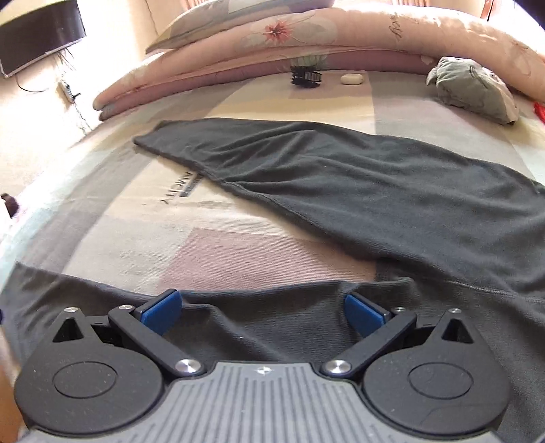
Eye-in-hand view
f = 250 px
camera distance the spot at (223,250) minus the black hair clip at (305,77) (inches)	-10.9
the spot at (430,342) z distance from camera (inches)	2.4
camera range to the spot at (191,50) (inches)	26.5
